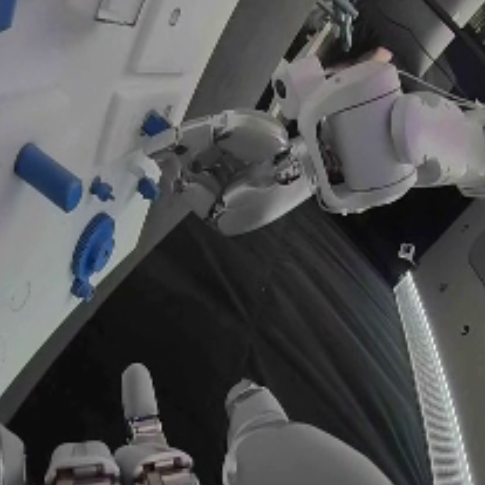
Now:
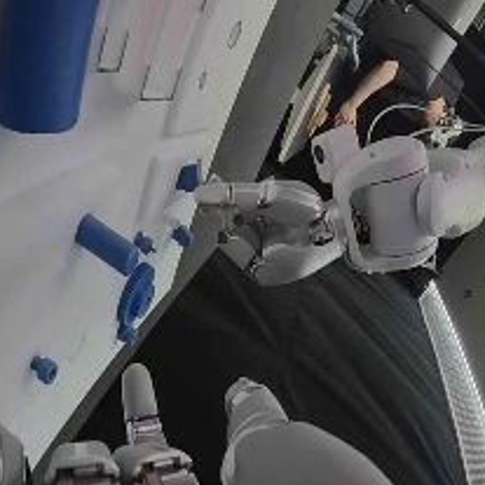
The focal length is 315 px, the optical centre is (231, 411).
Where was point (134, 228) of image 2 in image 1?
[92, 171]
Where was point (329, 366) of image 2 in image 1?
[299, 344]
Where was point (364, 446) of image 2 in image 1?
[331, 427]
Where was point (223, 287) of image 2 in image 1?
[195, 253]
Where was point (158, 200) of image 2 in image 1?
[119, 143]
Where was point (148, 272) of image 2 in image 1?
[107, 224]
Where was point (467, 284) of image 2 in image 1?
[443, 279]
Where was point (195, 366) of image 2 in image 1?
[161, 333]
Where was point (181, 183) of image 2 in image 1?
[146, 128]
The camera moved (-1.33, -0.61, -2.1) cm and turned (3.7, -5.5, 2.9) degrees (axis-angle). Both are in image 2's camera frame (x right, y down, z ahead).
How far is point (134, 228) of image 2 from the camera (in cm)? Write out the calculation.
In image 1: (92, 171)
Lens distortion: too large to triangulate
Depth by eye ≈ 25.4 cm
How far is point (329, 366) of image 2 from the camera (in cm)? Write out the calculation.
In image 1: (299, 344)
Lens distortion: too large to triangulate
Depth by eye ≈ 120.1 cm
